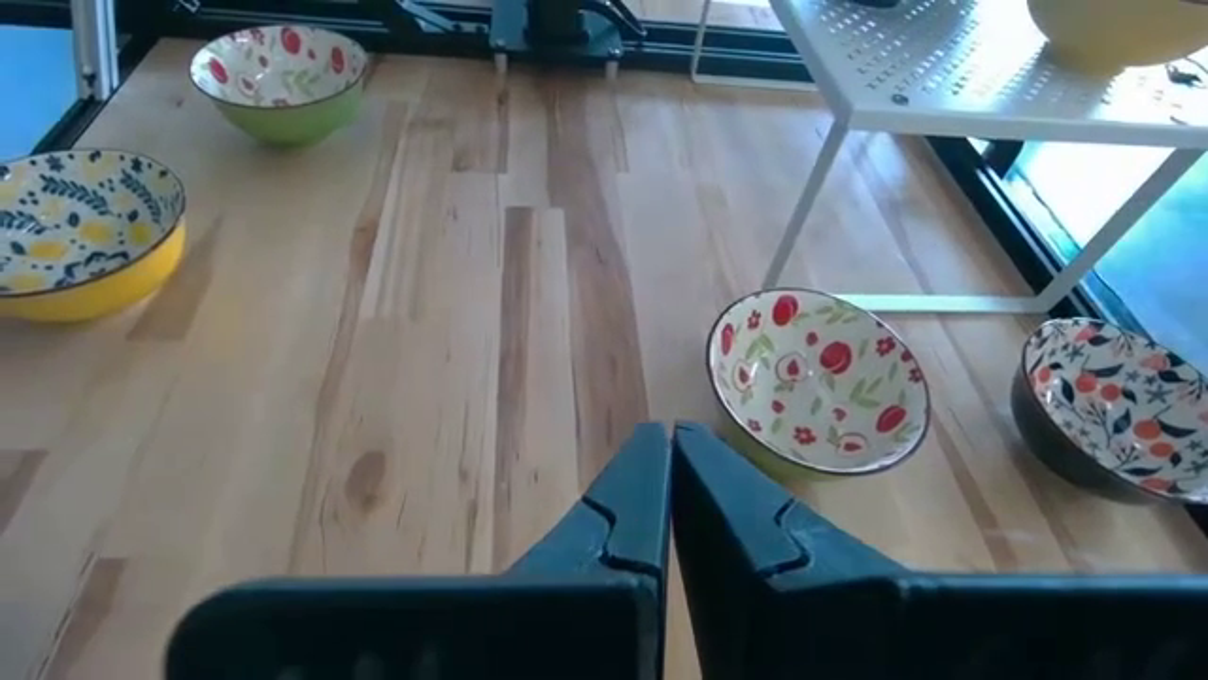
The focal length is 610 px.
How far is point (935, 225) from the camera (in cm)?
51.8
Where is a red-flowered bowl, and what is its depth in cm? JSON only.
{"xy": [816, 374], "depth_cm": 37.7}
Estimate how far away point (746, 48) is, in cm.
64.5
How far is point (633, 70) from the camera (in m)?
0.622
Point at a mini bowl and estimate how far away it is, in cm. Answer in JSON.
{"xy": [1108, 395], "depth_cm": 38.5}
